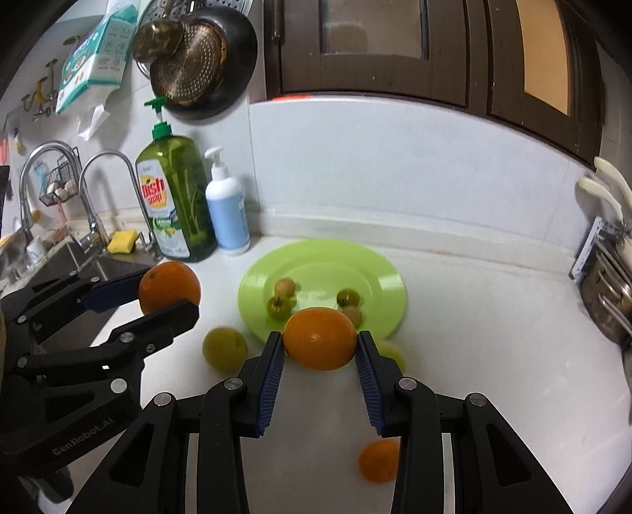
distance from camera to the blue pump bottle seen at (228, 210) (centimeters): 35
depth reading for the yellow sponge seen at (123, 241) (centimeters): 46
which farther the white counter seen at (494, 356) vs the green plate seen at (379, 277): green plate
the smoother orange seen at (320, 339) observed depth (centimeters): 11
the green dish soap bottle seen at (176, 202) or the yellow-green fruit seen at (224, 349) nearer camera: yellow-green fruit
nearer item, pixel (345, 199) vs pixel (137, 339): pixel (137, 339)
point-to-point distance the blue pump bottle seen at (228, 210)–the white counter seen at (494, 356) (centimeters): 43
